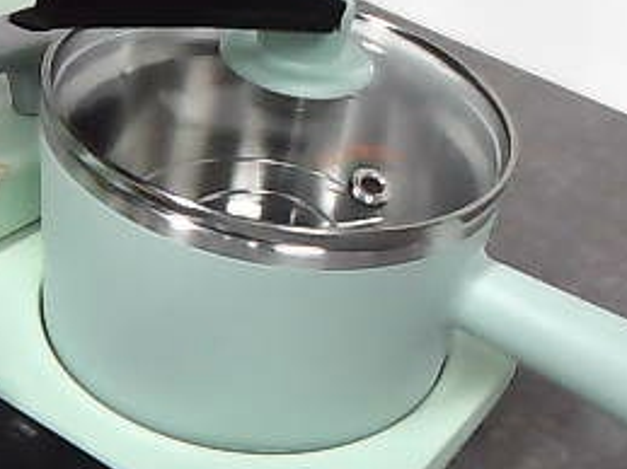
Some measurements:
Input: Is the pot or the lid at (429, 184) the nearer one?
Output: The pot.
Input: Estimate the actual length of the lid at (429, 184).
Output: 15.6 cm.
